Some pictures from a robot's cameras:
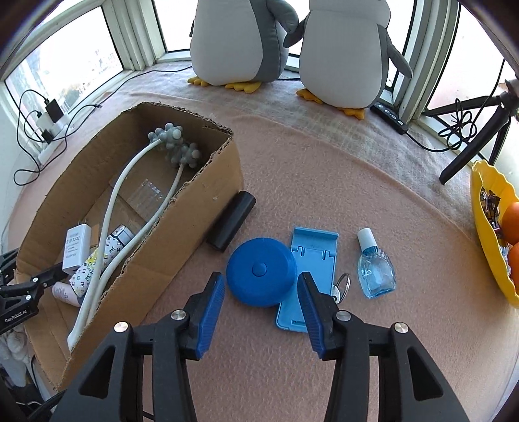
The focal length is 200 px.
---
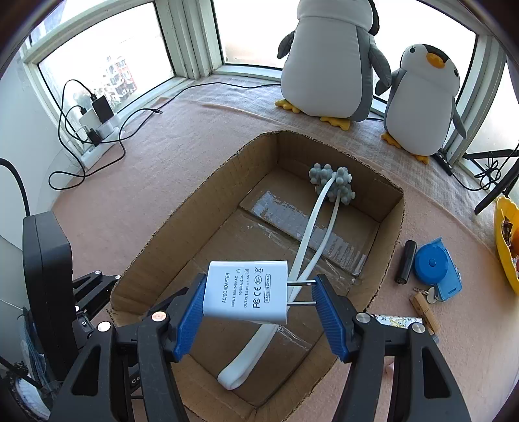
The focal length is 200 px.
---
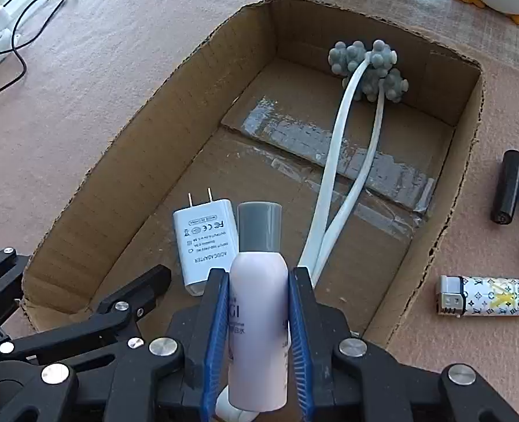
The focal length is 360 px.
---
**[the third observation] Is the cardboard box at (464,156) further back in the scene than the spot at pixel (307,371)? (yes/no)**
yes

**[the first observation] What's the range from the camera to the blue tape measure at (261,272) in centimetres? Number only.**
12.8

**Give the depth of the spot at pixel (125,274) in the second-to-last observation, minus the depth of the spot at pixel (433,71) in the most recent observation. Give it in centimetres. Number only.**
-5.4

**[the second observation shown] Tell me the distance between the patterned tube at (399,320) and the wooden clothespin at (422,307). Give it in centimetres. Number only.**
3.5

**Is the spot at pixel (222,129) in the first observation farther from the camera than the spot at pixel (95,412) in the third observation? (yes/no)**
yes

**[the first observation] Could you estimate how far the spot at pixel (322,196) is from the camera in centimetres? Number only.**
17.6

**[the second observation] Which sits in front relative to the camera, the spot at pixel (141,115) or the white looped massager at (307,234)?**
white looped massager at (307,234)

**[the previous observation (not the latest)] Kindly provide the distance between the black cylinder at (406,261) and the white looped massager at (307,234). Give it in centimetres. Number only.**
12.9

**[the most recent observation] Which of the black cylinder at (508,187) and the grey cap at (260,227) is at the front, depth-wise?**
grey cap

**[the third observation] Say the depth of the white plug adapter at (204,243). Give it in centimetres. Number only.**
19.4

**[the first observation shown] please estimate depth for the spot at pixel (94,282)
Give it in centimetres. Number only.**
11.5

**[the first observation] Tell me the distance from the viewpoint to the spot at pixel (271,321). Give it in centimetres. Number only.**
13.4

